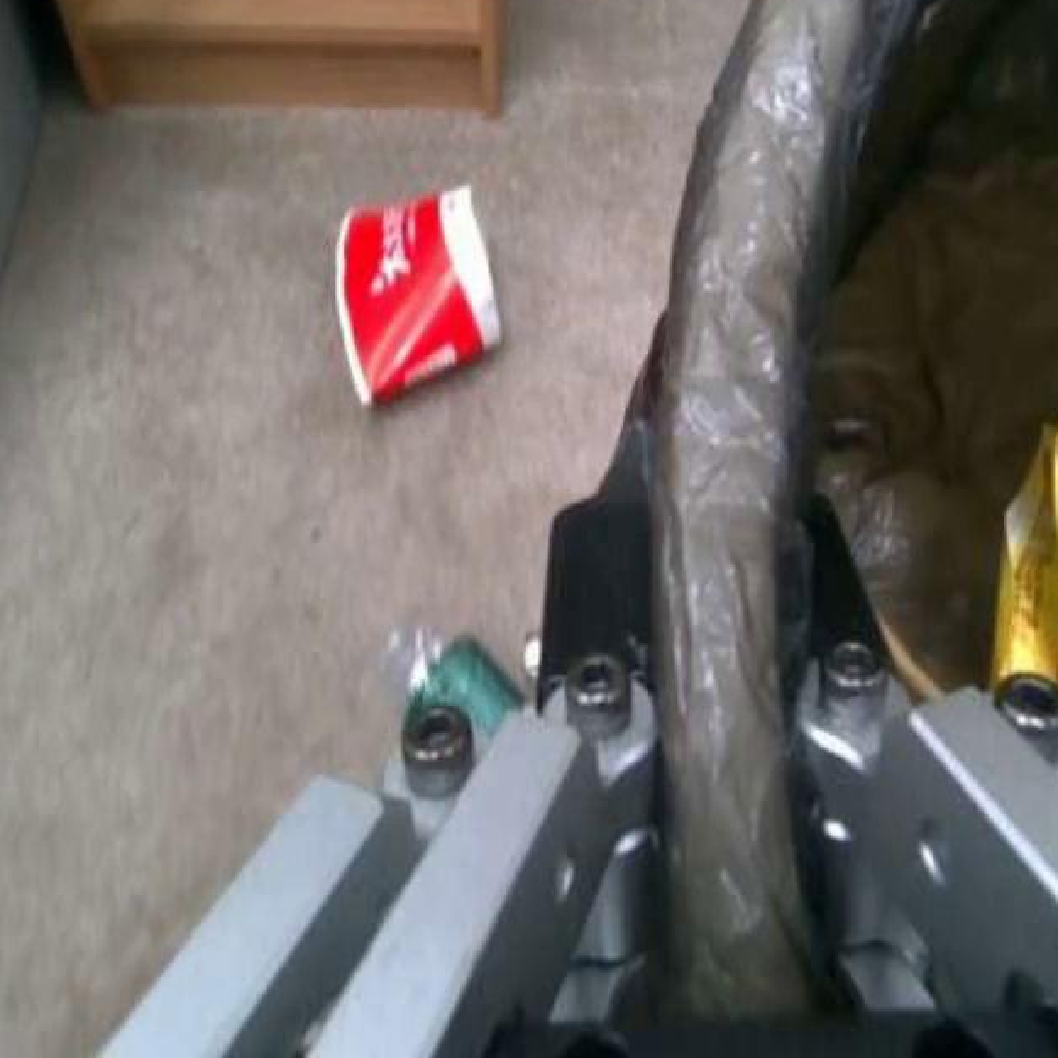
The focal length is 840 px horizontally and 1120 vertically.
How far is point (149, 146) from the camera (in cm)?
76.8
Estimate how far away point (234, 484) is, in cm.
55.9
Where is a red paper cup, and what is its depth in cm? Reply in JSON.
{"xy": [418, 315], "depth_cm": 59.2}
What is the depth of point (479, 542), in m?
0.550
